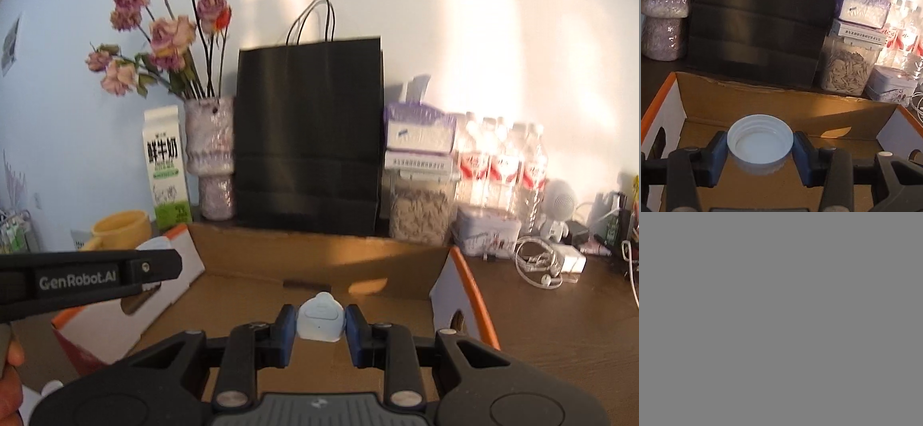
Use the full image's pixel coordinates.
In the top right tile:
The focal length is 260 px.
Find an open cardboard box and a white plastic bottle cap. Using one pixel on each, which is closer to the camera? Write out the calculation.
Open cardboard box: pixel (790, 106), depth ≈ 33.9 cm
White plastic bottle cap: pixel (759, 143), depth ≈ 12.9 cm
Depths: 12.9 < 33.9
Closer: white plastic bottle cap
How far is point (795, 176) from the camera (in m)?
0.284
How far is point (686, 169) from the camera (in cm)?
8.2
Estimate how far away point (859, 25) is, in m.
0.451
